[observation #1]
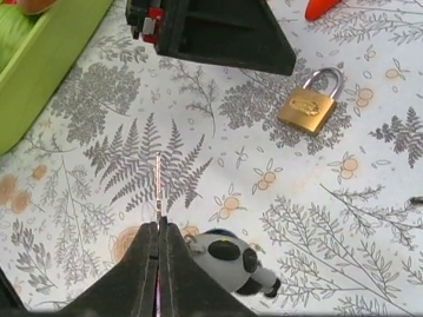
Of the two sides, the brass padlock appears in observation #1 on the right.
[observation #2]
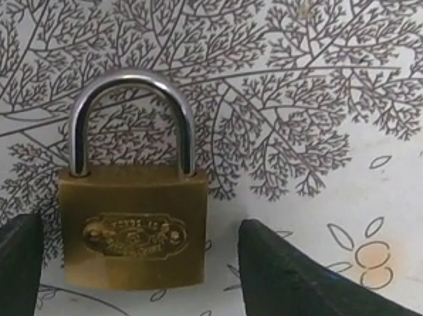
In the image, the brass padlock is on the left.
